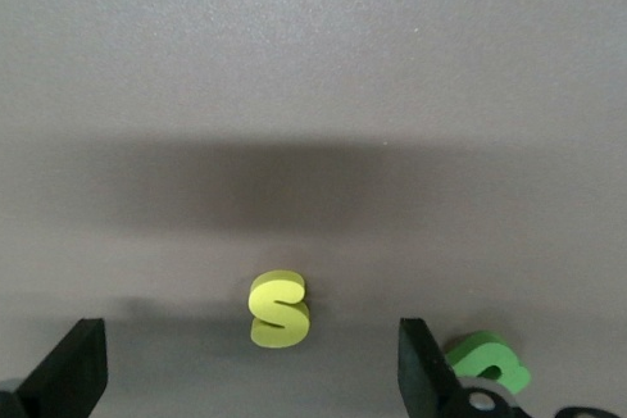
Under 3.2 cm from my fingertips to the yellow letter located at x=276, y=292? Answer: Yes
